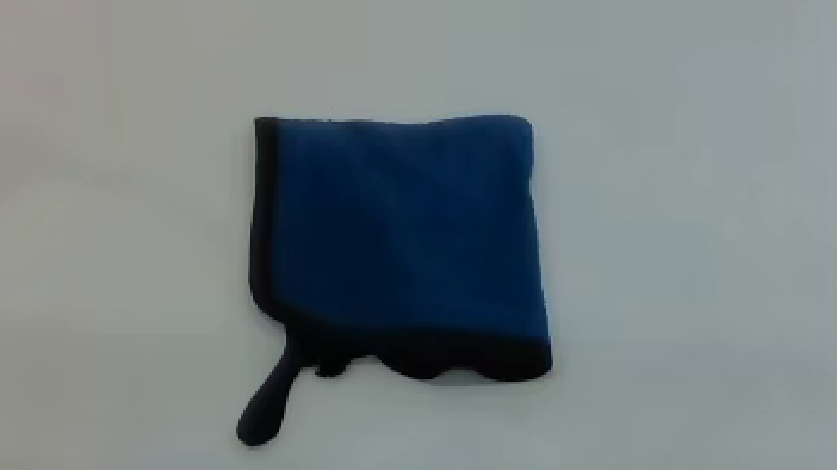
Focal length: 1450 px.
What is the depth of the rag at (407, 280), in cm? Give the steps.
Physical size ≈ 11.1 cm
Endpoints: (252, 282), (540, 279)
Apparent size = √((540 − 252)² + (282 − 279)²) = 288 px
Depth = focal length × physical size ÷ apparent size = 1450 × 11.1 ÷ 288 = 55.9 cm
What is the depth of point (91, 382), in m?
0.54
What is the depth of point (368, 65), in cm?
61.6
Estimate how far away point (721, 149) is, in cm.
59.9
